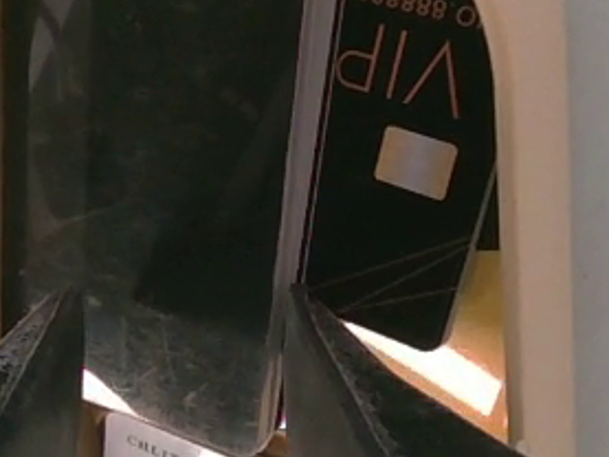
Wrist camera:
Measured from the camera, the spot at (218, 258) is 15 cm away.
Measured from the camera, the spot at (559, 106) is 14 cm away.
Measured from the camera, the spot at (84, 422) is 19 cm away.
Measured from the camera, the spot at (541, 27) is 13 cm away.
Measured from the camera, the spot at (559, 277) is 14 cm away.
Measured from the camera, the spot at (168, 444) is 18 cm away.
